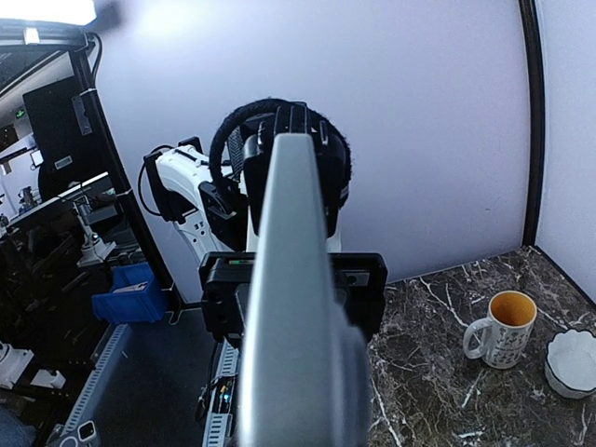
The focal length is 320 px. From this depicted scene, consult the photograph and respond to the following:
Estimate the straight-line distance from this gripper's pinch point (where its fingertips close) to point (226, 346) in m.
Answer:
0.641

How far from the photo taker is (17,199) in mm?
2796

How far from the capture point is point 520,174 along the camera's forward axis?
0.672 meters

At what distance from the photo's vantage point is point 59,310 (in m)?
2.416

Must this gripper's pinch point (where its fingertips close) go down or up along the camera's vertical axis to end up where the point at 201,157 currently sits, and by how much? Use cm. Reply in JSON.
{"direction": "up", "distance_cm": 13.9}

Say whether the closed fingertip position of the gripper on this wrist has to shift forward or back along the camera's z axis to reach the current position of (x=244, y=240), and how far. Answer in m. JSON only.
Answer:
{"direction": "forward", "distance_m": 0.195}

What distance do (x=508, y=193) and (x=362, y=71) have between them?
495 millimetres

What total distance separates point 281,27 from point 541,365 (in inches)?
31.55

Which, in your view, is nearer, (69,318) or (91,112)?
(91,112)

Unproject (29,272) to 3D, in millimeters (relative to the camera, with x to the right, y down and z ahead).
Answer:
(-2754, 508, 2578)

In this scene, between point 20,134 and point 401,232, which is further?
point 20,134

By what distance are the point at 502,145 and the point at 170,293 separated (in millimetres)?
934

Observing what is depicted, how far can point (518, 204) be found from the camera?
2.328 feet

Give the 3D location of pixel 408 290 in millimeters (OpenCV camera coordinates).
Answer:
(279, 154, 705)

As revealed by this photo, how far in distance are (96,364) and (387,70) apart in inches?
38.92

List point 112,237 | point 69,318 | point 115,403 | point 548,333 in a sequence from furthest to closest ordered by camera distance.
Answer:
1. point 69,318
2. point 112,237
3. point 115,403
4. point 548,333

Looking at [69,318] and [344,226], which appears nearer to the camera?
[344,226]

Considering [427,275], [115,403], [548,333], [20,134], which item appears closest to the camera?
[548,333]

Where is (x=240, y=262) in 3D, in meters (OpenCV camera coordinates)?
(-0.027, 0.021, 0.173)

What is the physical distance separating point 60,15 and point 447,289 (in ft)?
3.188

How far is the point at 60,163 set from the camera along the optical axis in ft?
2.241

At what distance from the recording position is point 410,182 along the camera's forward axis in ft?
2.254

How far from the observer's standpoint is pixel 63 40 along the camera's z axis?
441mm

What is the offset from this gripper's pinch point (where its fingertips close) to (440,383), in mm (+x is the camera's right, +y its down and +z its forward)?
(265, 226, 375)

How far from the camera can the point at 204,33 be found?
21.21 inches

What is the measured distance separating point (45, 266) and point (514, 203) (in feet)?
13.415

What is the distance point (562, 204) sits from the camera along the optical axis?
1.899 feet
